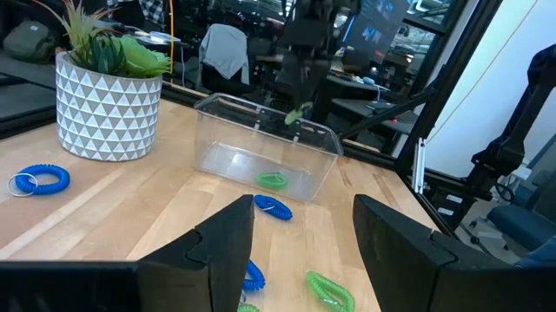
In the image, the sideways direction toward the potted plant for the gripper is left.
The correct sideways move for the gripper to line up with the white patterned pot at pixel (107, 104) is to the left.
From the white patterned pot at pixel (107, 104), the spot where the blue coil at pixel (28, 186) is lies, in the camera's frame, 2 inches to the left, 4 inches down and 2 inches back.
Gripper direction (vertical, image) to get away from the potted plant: down.
